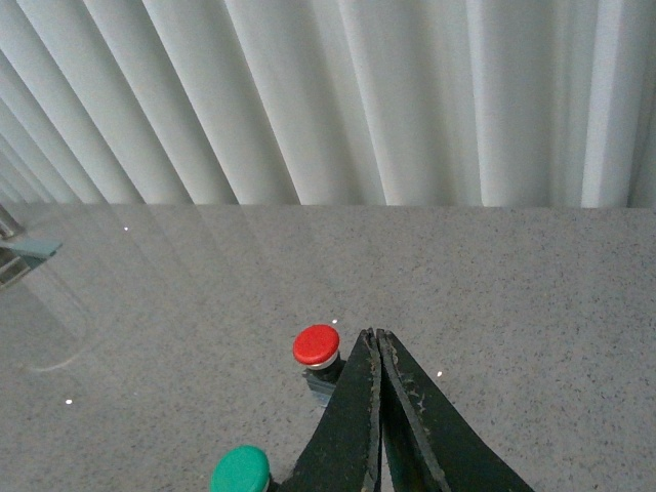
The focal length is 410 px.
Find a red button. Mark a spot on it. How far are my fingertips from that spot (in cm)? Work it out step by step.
Where the fingertips would meet: pixel (360, 342), depth ≈ 10.0 cm
Red button: pixel (318, 342), depth ≈ 31.6 cm
Ahead = object depth - fingertip depth = 31.6 - 10.0 = 21.6 cm
Right of the fingertips ≈ -1.6 cm
Down from the fingertips ≈ 4.9 cm
Distance = sqrt(ahead^2 + right^2 + down^2) = sqrt(21.6^2 + (-1.6)^2 + 4.9^2) = 22.2 cm
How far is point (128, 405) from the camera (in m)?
0.429
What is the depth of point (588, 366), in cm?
31.5
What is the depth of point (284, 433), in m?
0.349
